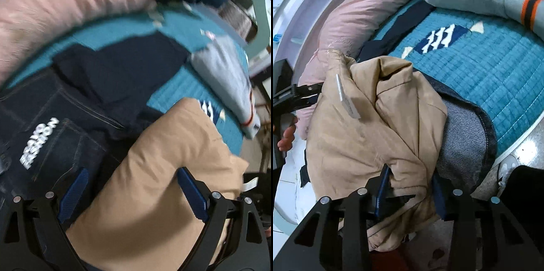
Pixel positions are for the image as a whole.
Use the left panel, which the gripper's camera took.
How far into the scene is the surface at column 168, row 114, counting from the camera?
around 11.8 cm
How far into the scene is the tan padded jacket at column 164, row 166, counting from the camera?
around 10.7 cm
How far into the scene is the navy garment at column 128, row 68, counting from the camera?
around 21.3 cm
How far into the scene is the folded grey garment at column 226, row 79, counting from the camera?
around 22.9 cm
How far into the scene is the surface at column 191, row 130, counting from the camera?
around 11.2 cm
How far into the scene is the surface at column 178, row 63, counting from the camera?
around 26.2 cm
